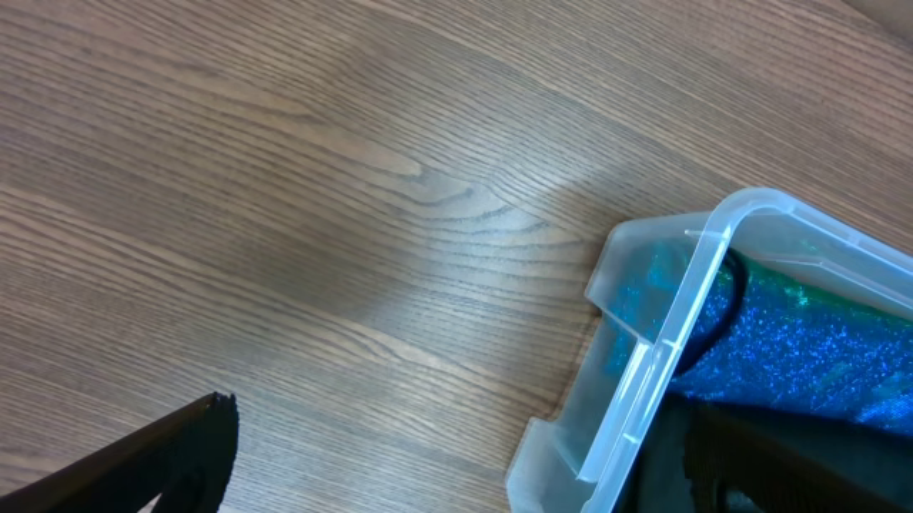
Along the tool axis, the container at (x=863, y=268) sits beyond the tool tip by 15.0 cm.
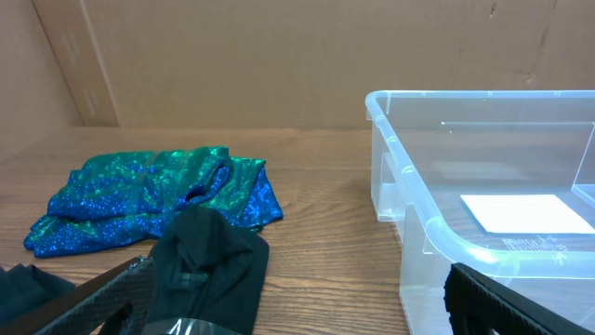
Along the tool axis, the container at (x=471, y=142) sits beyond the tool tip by 29.2 cm.
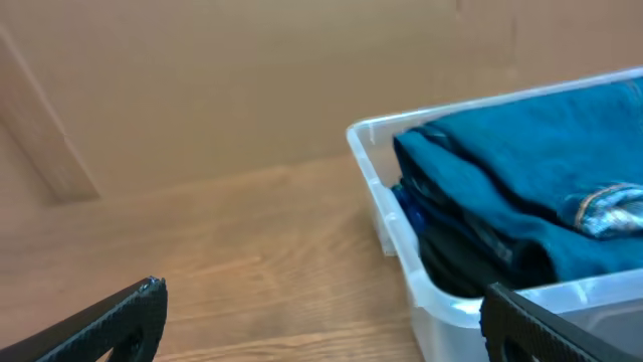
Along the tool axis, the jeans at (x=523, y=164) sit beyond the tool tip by 15.3 cm.
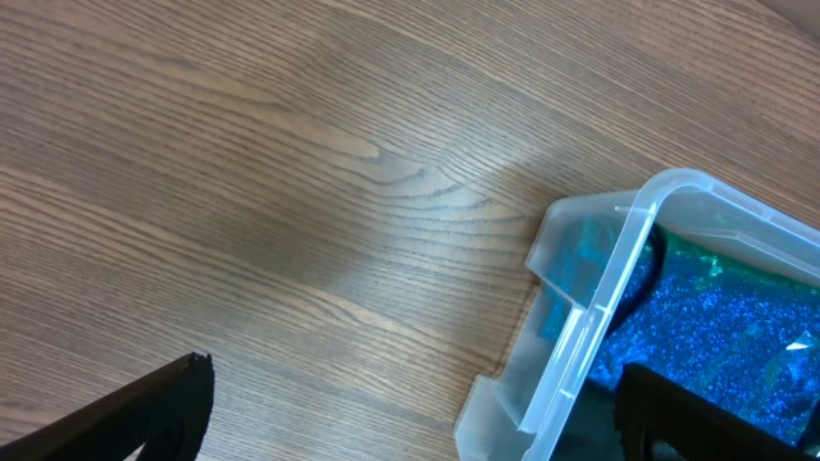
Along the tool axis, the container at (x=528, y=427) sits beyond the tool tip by 9.2 cm.
